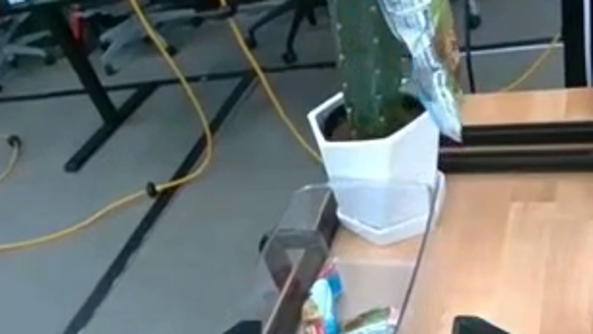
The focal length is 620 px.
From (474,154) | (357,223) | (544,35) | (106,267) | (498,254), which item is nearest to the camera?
(498,254)

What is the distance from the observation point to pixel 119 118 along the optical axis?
11.505 ft

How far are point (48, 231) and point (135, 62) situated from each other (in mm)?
1670

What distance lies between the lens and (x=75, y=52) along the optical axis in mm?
3329

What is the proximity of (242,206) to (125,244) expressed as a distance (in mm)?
510

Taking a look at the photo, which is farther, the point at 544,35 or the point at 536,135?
the point at 544,35

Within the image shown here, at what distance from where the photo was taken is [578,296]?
0.590 meters

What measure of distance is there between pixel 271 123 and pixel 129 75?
1.433m

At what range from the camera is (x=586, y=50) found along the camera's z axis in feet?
3.074

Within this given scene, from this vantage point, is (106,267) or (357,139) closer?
(357,139)

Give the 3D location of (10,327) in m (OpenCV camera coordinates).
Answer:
(-1.092, 0.611, 2.309)

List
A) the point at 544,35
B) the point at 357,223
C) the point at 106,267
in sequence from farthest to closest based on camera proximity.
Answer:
the point at 544,35
the point at 106,267
the point at 357,223

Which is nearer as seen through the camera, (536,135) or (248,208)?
(536,135)

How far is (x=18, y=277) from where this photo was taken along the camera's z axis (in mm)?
2573

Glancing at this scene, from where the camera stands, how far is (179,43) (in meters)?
4.186

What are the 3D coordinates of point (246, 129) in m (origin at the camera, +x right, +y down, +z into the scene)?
(-0.237, -0.170, 2.999)

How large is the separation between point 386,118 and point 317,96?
93.73 inches

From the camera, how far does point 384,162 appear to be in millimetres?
649

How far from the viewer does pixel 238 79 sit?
11.477 ft

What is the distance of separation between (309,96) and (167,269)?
1179 mm

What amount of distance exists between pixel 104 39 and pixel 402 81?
4.101 meters

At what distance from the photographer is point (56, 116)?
384.9cm

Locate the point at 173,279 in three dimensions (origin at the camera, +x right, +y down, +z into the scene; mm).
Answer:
(-451, 415, 2254)
